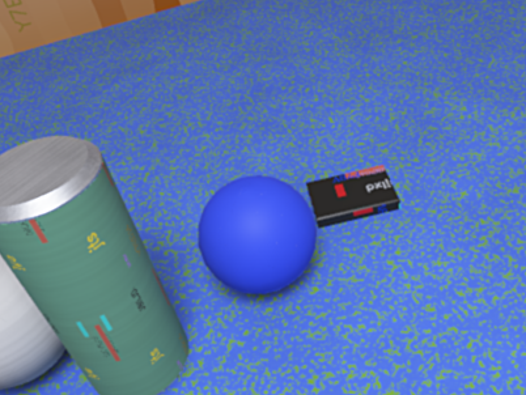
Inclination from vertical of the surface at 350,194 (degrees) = 90
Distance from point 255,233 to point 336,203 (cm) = 9
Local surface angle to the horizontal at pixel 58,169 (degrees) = 0
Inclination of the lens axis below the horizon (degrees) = 39
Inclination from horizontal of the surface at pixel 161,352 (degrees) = 90
